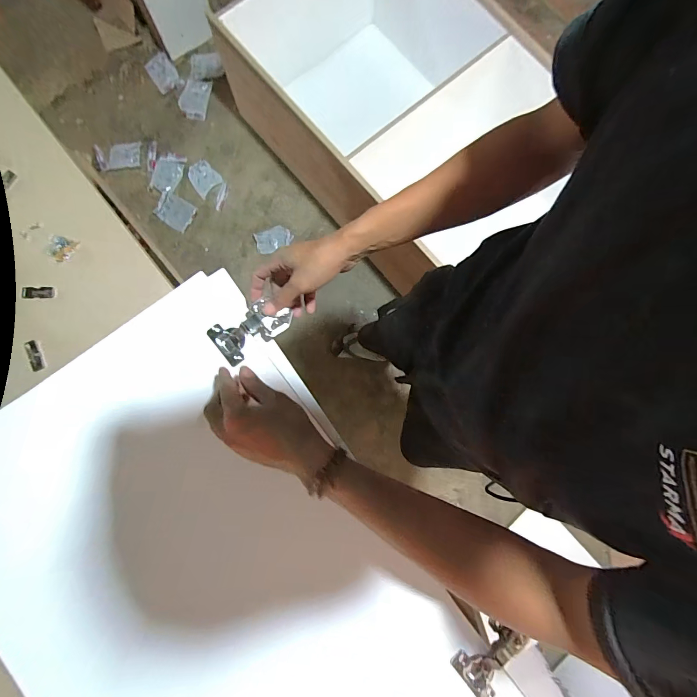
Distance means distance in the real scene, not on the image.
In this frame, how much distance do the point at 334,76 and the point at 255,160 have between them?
558mm

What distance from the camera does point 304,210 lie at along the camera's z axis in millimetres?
1532

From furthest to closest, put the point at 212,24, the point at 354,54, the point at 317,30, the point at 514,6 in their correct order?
the point at 514,6 → the point at 354,54 → the point at 317,30 → the point at 212,24

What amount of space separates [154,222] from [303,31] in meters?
1.014

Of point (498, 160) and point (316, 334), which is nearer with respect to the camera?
point (498, 160)

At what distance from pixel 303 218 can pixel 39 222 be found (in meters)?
1.099

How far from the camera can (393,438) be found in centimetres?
147.1

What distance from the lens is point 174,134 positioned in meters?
1.563

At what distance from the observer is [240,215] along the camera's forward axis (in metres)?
1.538

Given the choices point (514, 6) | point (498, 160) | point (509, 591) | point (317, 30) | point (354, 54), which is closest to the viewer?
point (509, 591)

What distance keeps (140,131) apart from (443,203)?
2.115 m

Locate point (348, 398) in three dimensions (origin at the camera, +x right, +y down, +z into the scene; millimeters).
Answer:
(-1, 211, 1495)

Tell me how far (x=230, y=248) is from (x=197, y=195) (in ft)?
0.966

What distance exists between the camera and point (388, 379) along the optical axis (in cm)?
153.3

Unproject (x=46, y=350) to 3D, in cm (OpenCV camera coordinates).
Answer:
(-43.8, 0.2, 51.0)

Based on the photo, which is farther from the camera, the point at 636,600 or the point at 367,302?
the point at 367,302

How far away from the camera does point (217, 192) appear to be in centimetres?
155.4

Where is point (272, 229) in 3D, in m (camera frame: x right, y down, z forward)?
(-0.330, -0.516, 1.523)

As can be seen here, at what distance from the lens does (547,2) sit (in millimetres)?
1772

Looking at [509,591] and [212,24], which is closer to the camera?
[509,591]

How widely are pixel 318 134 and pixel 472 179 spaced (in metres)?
0.893

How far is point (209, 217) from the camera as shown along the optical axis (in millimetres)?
1537

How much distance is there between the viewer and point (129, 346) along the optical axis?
1.571 ft
